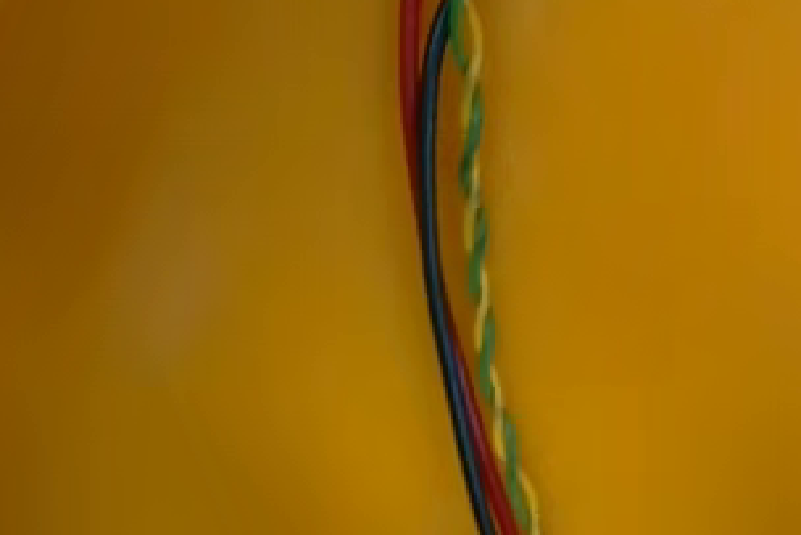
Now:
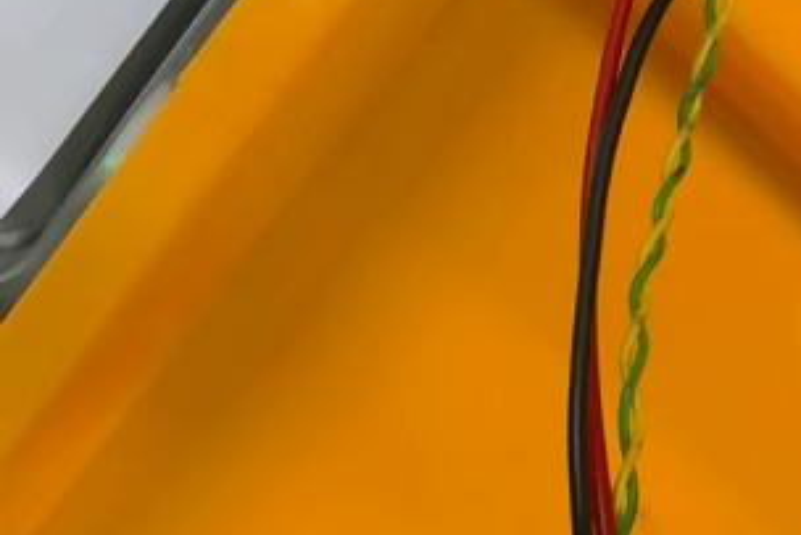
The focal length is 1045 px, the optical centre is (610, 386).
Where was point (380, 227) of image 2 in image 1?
[90, 325]
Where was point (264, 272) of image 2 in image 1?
out of view
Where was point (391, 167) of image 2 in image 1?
[78, 177]
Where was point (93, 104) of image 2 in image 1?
out of view
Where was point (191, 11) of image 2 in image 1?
out of view
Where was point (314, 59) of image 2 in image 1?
out of view
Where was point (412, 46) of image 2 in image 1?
out of view
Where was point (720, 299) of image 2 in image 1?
out of view
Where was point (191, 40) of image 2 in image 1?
out of view
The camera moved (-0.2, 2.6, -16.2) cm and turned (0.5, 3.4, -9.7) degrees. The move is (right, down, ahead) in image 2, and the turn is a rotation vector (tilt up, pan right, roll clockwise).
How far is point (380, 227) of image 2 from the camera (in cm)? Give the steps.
In image 1: (90, 325)
Lens distortion: small
Without the rotation = (90, 325) rotated by (-0.5, -3.4, 9.7) degrees = (29, 238)
Disparity in x = 29 - 380 = -351 px
Pixels from centre = 29 - 610 = -581 px
Depth = (focal length * move right - pixels from centre * move ahead) / disparity = (1045 * (-0.2) - (-581) * (-16.2)) / (-351) = (-209 - 9412.2) / (-351) = -9621.2 / (-351) = 27.4 cm
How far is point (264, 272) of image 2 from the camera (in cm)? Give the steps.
In image 1: out of view, so can't triangulate
Estimated depth ≈ 27.3 cm
